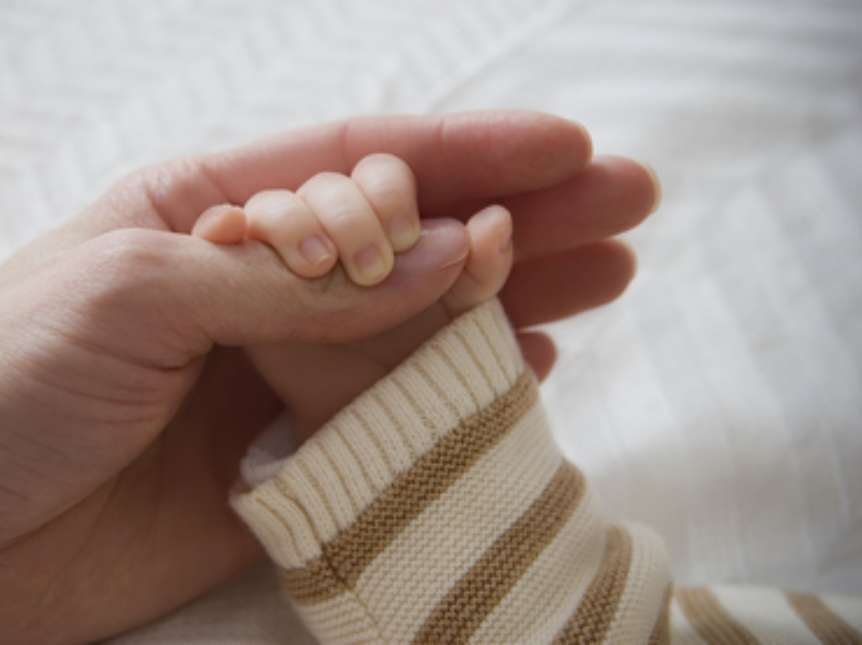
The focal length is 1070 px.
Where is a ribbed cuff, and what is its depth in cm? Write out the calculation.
Position in the image: (383, 436)
Edge pixels: (259, 539), (509, 327)
Size in pixels = √((509 - 259)² + (539 - 327)²) = 328 px
Real size ≈ 6.0 cm
Depth = focal length · real size / size in pixels = 1070 · 6.0 / 328 = 19.6 cm
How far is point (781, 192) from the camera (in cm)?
26.4
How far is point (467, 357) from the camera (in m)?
0.202
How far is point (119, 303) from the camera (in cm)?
18.4
